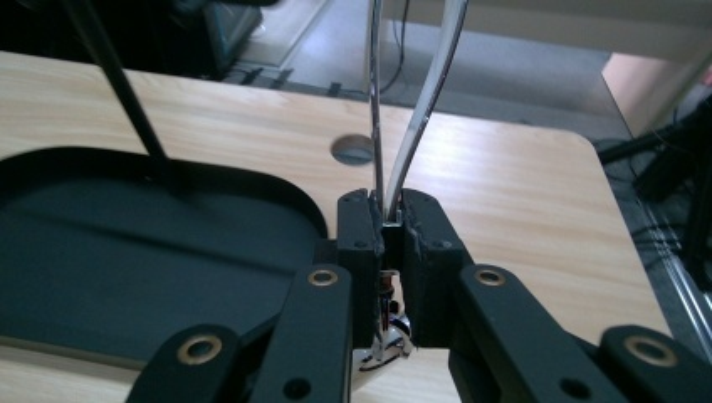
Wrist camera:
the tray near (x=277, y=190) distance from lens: 30.1 centimetres
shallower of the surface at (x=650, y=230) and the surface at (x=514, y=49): the surface at (x=650, y=230)
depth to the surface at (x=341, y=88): 160.9 centimetres
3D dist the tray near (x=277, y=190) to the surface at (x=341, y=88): 139.6 centimetres
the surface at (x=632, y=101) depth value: 155.4 centimetres
